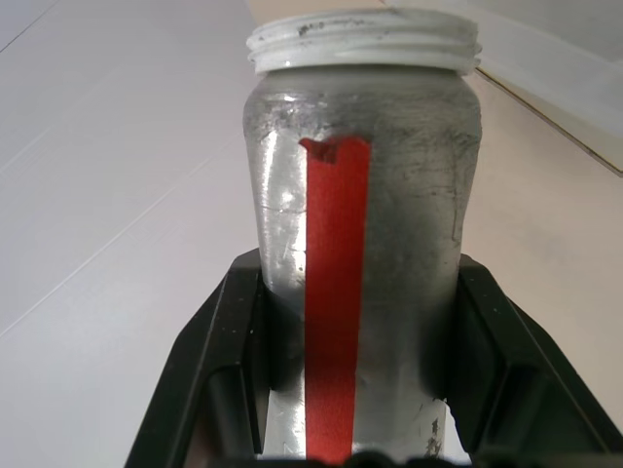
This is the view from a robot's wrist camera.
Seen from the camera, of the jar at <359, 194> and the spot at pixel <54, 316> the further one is the spot at pixel <54, 316>.
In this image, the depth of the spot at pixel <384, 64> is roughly 0.059 metres.
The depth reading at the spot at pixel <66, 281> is 0.529 metres.
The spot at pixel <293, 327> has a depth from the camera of 0.070 metres.
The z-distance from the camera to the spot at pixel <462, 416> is 0.072 metres.
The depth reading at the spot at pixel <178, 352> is 0.062 metres.
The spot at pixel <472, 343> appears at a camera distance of 0.068 metres.
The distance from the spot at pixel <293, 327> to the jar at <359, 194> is 0.028 metres.
